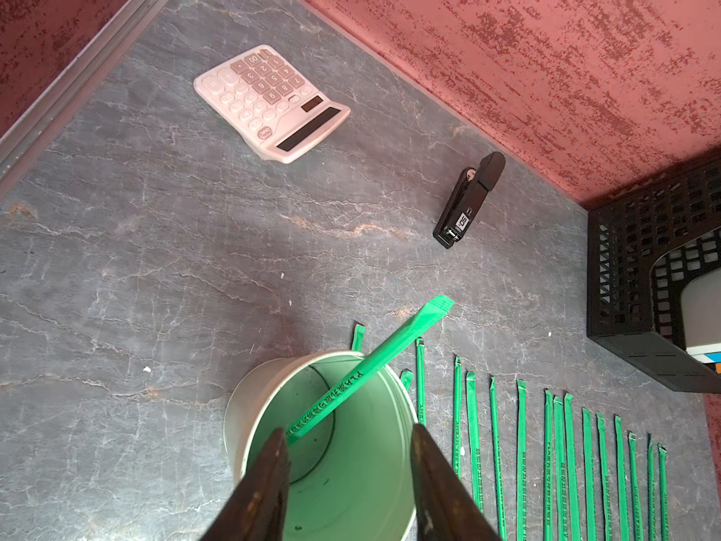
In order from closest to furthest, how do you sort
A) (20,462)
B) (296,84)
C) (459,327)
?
1. (20,462)
2. (296,84)
3. (459,327)

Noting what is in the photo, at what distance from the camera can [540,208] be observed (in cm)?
56.8

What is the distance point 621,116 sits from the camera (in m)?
0.494

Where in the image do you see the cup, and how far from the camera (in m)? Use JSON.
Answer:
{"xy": [358, 482], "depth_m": 0.222}

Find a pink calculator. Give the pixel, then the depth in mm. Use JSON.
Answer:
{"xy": [269, 102], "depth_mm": 346}

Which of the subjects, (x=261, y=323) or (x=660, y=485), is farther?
(x=660, y=485)

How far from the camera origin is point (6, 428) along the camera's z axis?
21.0 centimetres

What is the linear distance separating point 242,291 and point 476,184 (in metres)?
0.337

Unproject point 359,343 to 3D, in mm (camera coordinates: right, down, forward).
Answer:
(-2, 77, 344)

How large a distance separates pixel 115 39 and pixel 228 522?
0.466 meters

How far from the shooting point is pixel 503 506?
0.379 m

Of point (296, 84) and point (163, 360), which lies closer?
point (163, 360)

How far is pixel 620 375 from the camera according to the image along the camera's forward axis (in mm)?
550

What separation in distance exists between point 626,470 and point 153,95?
0.808m

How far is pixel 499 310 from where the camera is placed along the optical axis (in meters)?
0.458

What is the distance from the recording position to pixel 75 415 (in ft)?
0.749

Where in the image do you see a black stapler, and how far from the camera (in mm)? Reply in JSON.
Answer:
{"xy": [469, 202], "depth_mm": 424}

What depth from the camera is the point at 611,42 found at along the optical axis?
418 millimetres

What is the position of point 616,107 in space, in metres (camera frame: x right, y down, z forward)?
(0.395, -0.236, 0.486)

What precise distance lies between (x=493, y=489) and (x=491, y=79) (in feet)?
1.820
